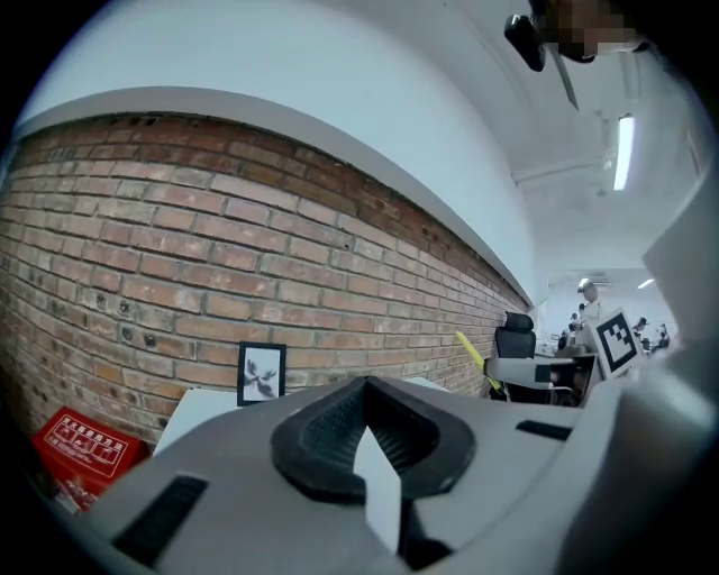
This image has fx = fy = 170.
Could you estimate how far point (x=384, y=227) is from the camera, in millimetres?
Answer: 567
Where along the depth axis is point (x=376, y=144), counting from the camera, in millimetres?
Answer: 374
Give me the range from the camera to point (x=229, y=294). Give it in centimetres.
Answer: 33.8
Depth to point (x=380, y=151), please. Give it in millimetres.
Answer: 380
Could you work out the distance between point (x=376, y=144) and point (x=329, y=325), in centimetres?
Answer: 51.9
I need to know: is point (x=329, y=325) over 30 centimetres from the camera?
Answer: Yep.
